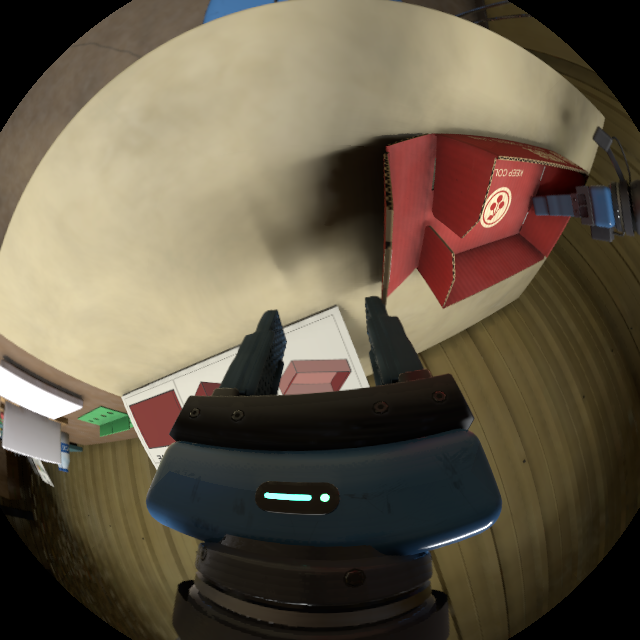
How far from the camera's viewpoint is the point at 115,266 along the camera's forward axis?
12.4 centimetres

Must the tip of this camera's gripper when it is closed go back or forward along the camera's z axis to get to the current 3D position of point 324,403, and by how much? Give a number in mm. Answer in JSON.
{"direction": "back", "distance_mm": 91}

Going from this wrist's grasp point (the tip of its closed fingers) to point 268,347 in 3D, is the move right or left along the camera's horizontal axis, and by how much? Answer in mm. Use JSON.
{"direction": "left", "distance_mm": 30}

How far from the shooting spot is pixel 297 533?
3.0 centimetres

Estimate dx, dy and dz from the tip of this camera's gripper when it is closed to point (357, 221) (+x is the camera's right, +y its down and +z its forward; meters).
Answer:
(0.030, -0.085, 0.024)

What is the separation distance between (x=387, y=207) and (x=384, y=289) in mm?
52

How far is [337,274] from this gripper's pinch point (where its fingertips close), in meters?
0.088

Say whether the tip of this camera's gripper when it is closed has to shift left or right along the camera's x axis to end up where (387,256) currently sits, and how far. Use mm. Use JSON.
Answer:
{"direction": "right", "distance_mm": 28}

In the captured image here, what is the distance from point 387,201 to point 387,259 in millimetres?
27

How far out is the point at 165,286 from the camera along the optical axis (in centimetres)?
16.3

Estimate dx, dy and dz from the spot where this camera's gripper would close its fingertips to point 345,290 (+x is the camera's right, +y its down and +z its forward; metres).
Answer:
(0.027, -0.034, 0.099)

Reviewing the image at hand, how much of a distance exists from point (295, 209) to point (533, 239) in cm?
37.7

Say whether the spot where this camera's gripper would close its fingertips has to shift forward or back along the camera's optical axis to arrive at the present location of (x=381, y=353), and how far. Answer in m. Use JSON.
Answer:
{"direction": "back", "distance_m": 0.060}

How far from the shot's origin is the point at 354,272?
23.2 centimetres

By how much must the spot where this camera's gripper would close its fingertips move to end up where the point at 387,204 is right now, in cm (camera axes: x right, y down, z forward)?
(2.4, -4.7, -7.5)

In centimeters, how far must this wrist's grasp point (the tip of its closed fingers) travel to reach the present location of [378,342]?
5.9

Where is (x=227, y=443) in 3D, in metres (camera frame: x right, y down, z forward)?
(-0.026, 0.035, 0.053)

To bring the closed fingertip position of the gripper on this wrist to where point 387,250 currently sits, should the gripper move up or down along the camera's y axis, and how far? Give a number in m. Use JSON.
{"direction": "up", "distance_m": 0.031}

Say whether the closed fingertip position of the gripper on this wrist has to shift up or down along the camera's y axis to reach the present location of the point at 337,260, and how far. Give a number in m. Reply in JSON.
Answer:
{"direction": "up", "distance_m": 0.058}

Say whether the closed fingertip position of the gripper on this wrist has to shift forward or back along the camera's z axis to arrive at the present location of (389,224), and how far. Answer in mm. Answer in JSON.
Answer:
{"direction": "back", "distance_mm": 71}
